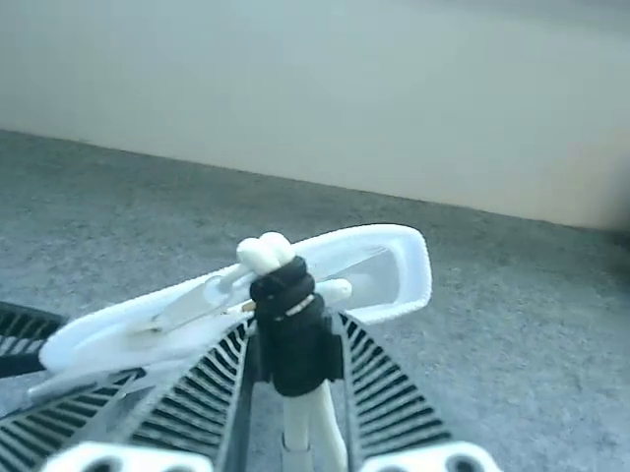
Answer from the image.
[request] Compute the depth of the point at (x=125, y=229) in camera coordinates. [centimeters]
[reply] 41.5
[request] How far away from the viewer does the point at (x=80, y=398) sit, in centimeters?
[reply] 17.4
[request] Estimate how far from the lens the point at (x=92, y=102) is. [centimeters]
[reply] 51.4
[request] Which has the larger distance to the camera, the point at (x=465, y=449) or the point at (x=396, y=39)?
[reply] point at (x=396, y=39)
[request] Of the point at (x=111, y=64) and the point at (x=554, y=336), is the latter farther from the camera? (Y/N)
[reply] N
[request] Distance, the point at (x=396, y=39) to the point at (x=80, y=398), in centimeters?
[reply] 39.9
